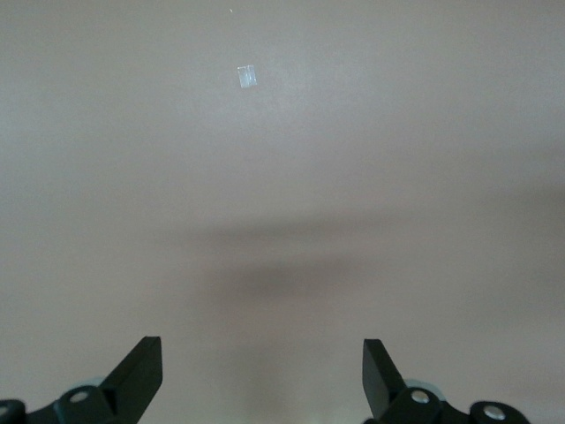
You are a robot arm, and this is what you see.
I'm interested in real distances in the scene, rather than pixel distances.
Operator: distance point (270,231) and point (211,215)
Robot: The distance is about 10.0 centimeters.
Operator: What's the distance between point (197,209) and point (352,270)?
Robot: ~27.7 centimeters
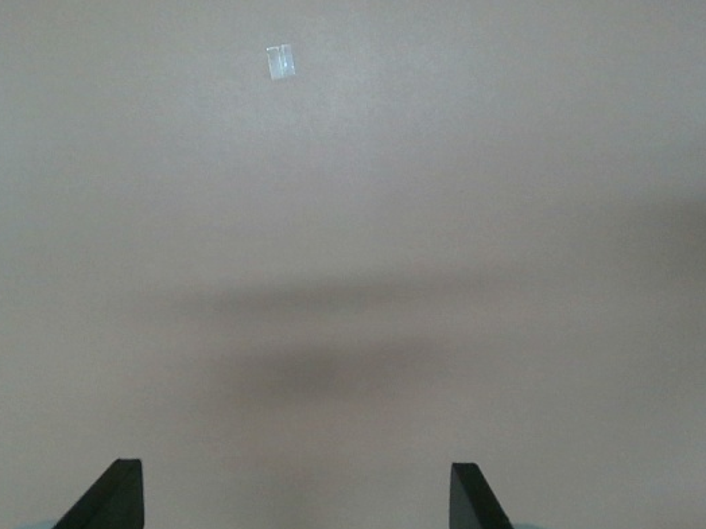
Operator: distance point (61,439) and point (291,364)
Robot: The distance is about 28.4 centimeters.
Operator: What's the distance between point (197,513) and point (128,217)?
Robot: ~35.7 centimeters
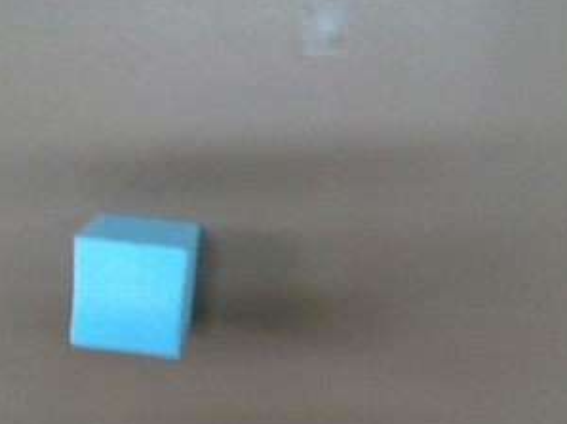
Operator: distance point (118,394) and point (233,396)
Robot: The distance is about 7.4 centimeters.
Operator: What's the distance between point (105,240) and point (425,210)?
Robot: ~18.7 centimeters
